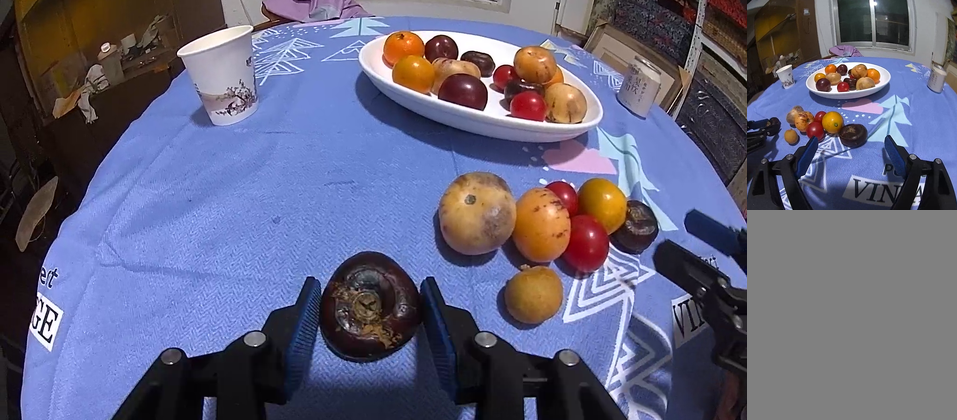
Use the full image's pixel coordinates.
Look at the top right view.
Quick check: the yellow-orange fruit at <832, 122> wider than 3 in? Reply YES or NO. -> NO
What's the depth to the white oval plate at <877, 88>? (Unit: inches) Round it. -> It's roughly 8 in from the lens.
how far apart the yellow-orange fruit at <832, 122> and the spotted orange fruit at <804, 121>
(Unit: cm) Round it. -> 6 cm
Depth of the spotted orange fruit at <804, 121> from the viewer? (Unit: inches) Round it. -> Approximately 6 in.
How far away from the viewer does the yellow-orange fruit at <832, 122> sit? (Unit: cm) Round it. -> 15 cm.
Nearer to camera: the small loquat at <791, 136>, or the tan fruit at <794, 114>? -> It looks like the small loquat is nearer.
